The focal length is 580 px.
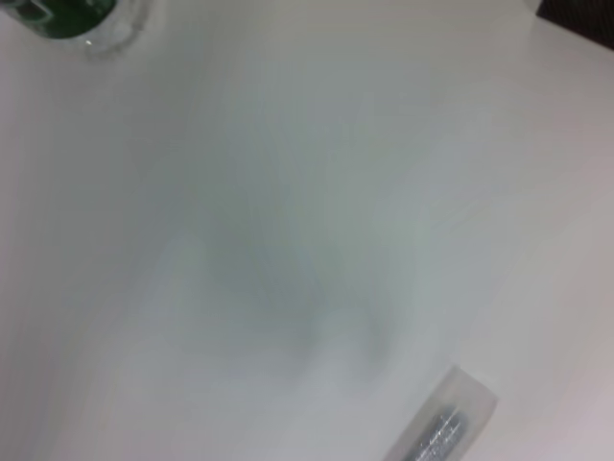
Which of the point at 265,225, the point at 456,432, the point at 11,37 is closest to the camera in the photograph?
the point at 456,432

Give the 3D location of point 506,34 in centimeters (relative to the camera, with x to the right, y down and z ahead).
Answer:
(9.0, -9.3, 27.5)

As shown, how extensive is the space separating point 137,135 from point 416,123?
0.142 meters

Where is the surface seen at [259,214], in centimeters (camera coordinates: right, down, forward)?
(-2.7, -0.9, 28.7)

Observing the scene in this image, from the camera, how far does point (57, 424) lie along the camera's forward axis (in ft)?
0.966

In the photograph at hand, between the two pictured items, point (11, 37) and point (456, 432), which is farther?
point (11, 37)

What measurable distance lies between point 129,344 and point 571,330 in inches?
8.23

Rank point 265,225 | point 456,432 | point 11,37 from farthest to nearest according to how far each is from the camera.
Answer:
1. point 11,37
2. point 265,225
3. point 456,432

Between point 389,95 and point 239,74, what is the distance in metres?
0.076

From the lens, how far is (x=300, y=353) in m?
0.277

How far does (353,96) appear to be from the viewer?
0.284 metres

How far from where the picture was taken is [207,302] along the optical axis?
287 mm

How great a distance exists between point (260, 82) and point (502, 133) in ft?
0.393

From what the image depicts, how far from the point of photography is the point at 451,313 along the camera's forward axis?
0.268 metres

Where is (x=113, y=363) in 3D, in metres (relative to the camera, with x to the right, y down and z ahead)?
(-0.100, 0.066, 0.292)

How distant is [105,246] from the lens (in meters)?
0.298

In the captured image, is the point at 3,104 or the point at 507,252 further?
the point at 3,104

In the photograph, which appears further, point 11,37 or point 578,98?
point 11,37

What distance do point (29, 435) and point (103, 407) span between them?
42 millimetres

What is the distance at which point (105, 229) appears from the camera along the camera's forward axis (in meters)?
0.299

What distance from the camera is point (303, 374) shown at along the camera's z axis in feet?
0.906

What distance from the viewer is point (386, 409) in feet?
0.881

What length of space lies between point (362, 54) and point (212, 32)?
0.256ft
